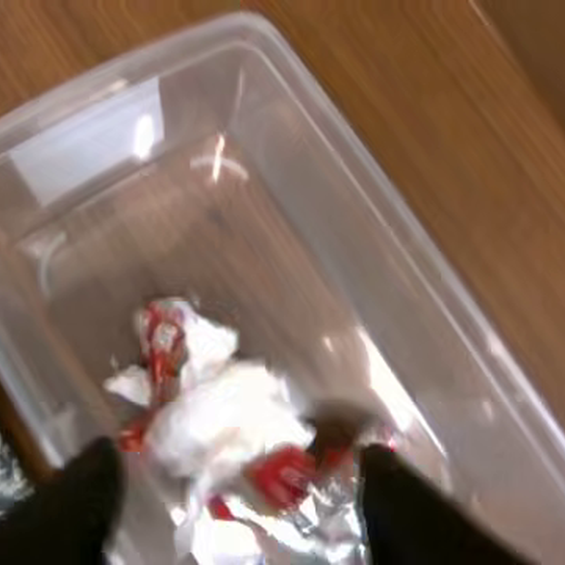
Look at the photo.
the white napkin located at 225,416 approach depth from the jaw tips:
0.130 m.
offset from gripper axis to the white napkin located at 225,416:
Left by 0.008 m; down by 0.101 m.
